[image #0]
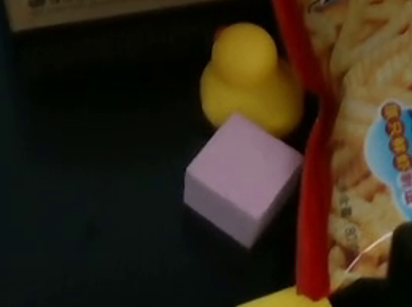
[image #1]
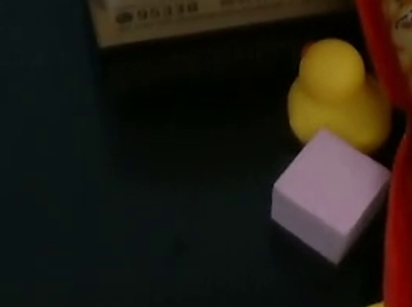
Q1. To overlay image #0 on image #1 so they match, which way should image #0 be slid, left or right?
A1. right

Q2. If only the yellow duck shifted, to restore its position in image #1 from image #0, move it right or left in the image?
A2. right

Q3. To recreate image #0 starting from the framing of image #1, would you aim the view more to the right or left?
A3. right

